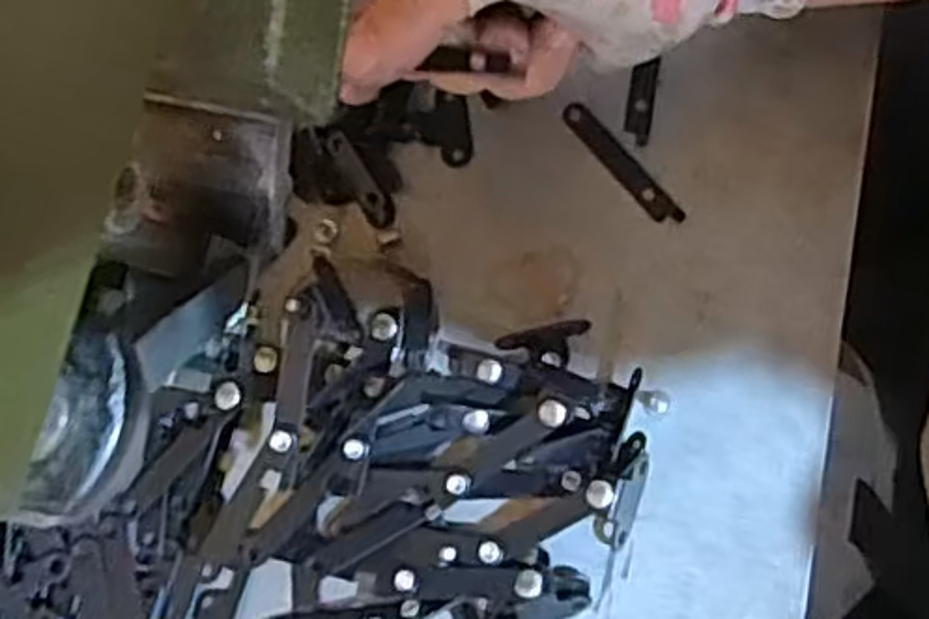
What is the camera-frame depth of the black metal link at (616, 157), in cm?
35.7
